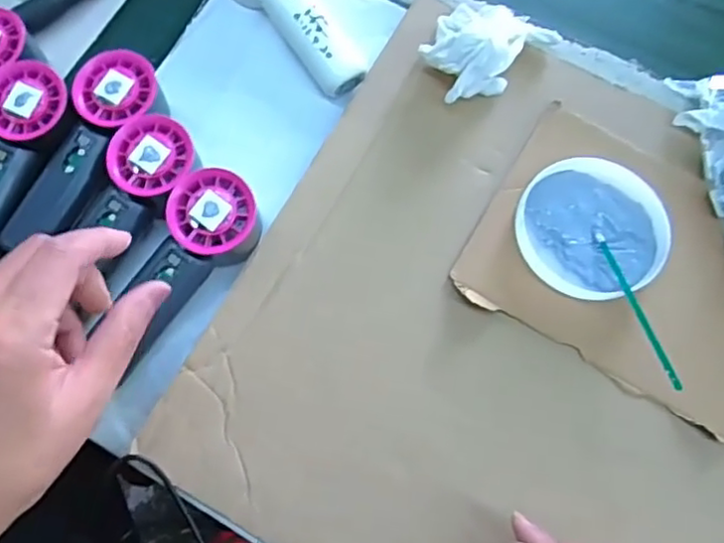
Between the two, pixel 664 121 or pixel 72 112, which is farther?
pixel 664 121

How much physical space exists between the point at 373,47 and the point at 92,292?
29.9cm

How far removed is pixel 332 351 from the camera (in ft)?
1.46

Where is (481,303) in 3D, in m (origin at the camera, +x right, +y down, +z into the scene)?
(0.080, 0.021, 0.449)

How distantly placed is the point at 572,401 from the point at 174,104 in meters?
0.35

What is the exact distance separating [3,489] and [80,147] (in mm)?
240

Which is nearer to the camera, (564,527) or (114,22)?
(564,527)

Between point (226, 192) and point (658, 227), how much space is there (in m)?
0.30

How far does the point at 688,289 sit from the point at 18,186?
0.46 m

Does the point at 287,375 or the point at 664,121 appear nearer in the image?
the point at 287,375

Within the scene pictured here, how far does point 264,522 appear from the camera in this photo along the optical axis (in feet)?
1.32

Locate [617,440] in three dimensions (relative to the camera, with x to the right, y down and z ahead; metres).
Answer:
(0.163, 0.108, 0.436)

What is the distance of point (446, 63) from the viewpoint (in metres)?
0.47

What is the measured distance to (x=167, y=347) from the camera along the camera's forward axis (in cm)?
43.1

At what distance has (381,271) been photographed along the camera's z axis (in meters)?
0.46

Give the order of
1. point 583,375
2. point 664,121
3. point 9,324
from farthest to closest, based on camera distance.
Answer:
point 664,121 → point 583,375 → point 9,324

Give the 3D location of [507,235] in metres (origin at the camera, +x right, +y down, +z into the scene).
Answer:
(0.103, -0.026, 0.468)

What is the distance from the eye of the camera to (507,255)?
46.4 centimetres

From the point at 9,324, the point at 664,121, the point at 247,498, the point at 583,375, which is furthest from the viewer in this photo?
the point at 664,121

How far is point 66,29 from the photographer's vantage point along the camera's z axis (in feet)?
1.61

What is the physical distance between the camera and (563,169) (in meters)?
0.48

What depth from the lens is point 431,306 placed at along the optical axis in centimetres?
45.5

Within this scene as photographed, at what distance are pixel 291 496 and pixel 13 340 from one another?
8.48 inches
